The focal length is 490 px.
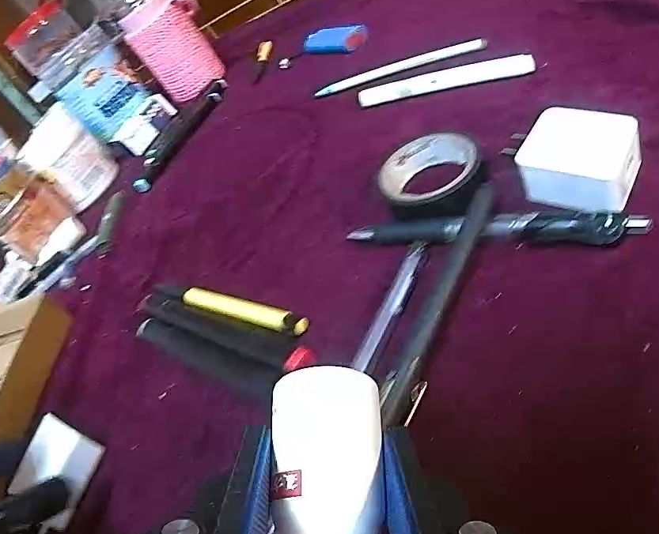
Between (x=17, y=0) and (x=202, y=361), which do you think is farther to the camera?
(x=17, y=0)

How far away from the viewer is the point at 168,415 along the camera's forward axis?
237 millimetres

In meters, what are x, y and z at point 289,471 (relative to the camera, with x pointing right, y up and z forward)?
(-0.008, -0.044, 0.097)

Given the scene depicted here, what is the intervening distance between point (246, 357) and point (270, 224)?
10.9 cm

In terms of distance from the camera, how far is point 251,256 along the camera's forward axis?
11.50 inches

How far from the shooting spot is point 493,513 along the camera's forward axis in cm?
13.7

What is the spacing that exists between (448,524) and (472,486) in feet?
0.27

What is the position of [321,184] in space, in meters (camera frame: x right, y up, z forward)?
(-0.005, 0.053, 0.307)

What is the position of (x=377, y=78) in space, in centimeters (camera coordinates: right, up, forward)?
(3.9, 15.3, 37.2)

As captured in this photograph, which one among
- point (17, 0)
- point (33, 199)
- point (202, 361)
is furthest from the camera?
point (17, 0)

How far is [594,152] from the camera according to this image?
18.5 cm

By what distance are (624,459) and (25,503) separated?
9.59 inches

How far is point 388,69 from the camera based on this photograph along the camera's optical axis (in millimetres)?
367

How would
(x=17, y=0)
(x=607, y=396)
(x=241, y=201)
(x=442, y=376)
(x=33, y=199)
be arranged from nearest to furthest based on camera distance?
(x=607, y=396)
(x=442, y=376)
(x=241, y=201)
(x=33, y=199)
(x=17, y=0)

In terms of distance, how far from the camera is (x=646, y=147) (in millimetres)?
200

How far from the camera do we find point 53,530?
22.0 cm

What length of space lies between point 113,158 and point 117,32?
0.566ft

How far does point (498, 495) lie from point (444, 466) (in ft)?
0.07

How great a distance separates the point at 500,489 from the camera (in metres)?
0.14

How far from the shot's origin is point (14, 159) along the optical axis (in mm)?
450

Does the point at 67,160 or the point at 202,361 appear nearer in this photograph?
the point at 202,361

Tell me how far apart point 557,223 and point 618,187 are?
0.03 metres
